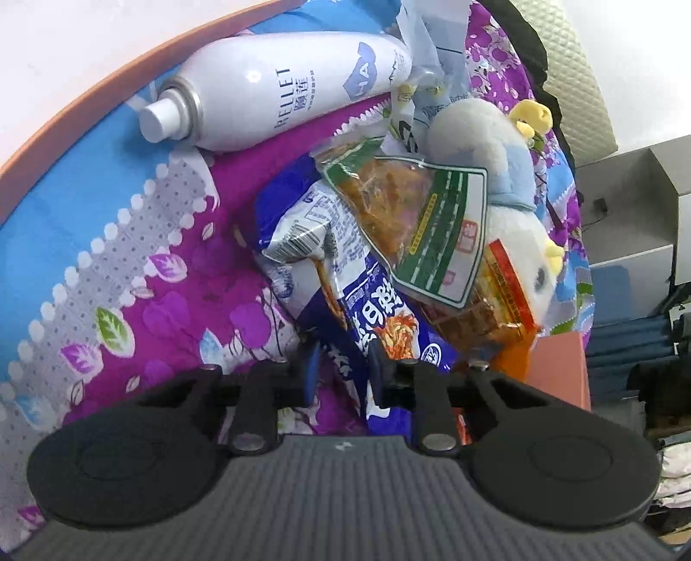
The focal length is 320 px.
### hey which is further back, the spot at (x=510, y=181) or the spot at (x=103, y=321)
the spot at (x=510, y=181)

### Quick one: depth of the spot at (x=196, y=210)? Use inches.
5.3 in

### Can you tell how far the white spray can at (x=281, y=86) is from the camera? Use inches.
5.1 in

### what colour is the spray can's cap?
White

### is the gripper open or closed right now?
The gripper is open.

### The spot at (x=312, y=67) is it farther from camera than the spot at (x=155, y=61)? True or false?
true

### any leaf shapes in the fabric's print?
Yes, there are

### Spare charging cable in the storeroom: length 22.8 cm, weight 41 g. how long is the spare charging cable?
22.8 cm

